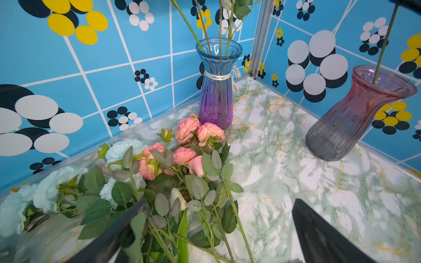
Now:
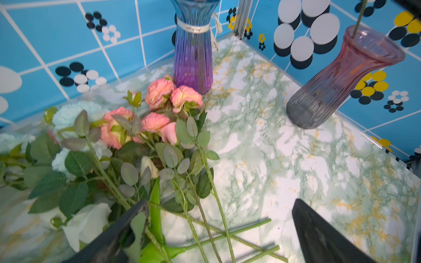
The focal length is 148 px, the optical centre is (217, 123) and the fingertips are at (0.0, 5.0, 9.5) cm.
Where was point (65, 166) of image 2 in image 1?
[111, 195]
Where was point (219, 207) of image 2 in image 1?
[246, 243]
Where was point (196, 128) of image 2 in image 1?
[220, 161]
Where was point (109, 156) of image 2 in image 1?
[144, 187]
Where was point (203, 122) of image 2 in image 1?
[226, 155]
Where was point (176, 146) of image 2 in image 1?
[203, 178]
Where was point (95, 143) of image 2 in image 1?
[135, 175]
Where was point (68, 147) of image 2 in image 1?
[115, 178]
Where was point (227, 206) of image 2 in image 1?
[253, 243]
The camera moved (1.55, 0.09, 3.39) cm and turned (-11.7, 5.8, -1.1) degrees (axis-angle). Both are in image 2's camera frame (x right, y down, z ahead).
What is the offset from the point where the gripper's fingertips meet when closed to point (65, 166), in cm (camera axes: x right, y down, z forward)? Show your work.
In image 1: (111, 195)
Lens distortion: small
Corrected for the turn = (111, 195) rotated by (11.7, -5.8, 1.1) degrees = (95, 163)
Disparity in x = 95 - 65 = 30 px
Pixels from centre = 95 - 217 = -122 px
Depth = (focal length * move right - pixels from centre * move ahead) / disparity = (148 * 1.55 - (-122) * 3.39) / 30 = (229.4 - (-413.58)) / 30 = 642.98 / 30 = 21.4 cm
Right of the camera ~ -22.2 cm
Down from the camera ~ 5.9 cm
From the fingertips = (right, down, depth) - fingertips = (-22.2, 5.9, 21.4) - (0.0, 5.0, 9.5) = (-22.2, 0.9, 11.9) cm
Would closing now pinch that exact spot? no
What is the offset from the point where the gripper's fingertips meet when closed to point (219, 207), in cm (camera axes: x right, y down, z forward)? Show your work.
In image 1: (246, 243)
Lens distortion: small
Corrected for the turn = (246, 243) rotated by (11.7, -5.8, 1.1) degrees = (226, 199)
Disparity in y = 199 - 207 = -8 px, too small to triangulate
Depth ~ 27.7 cm
Right of the camera ~ 0.4 cm
Down from the camera ~ 14.7 cm
From the fingertips = (right, down, depth) - fingertips = (0.4, 14.7, 27.7) - (0.0, 5.0, 9.5) = (0.4, 9.7, 18.2) cm
Would closing now pinch that exact spot? no
